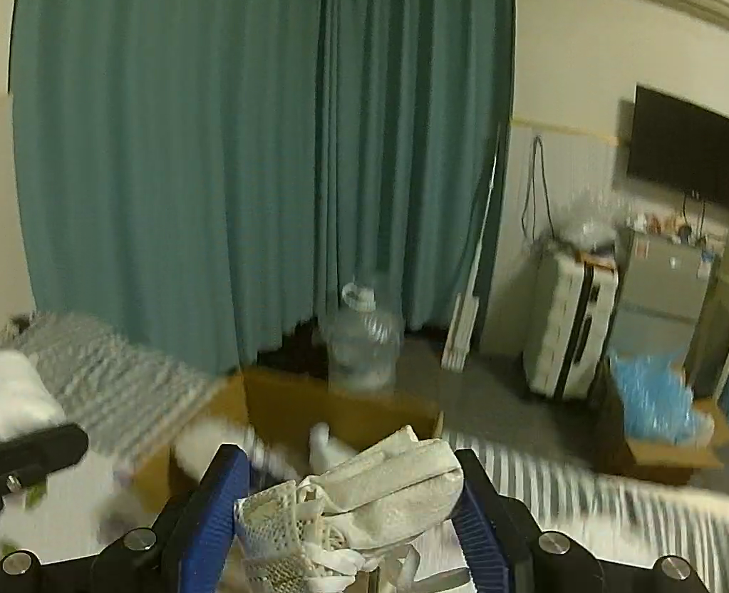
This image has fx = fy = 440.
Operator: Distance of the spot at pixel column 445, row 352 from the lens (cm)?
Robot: approx. 204.8 cm
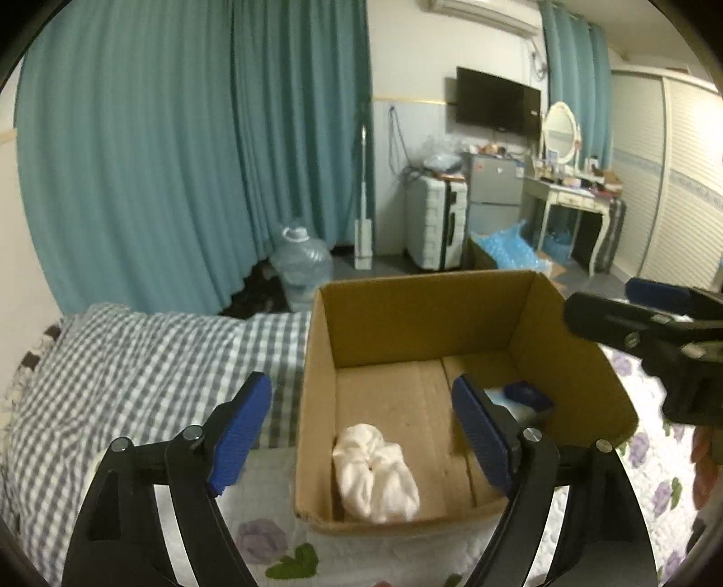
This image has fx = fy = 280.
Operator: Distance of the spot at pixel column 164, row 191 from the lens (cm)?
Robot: approx. 83.9 cm
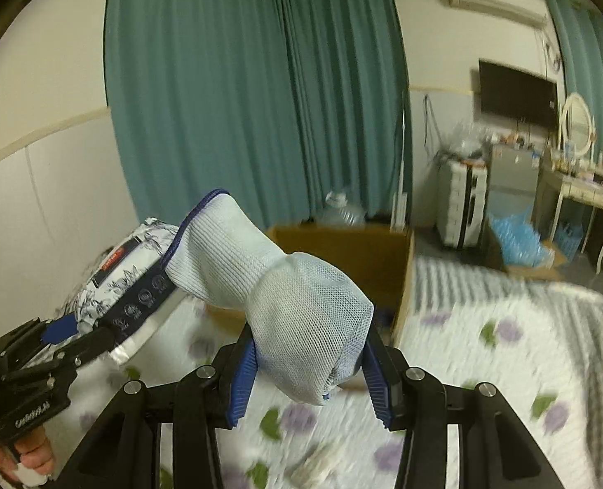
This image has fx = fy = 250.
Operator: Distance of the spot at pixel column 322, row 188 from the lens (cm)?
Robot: approx. 221.0 cm
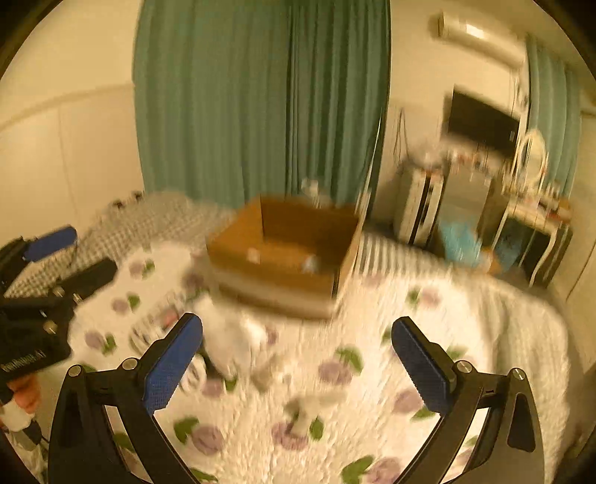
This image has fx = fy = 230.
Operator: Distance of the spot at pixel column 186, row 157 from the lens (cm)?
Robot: approx. 102.7 cm
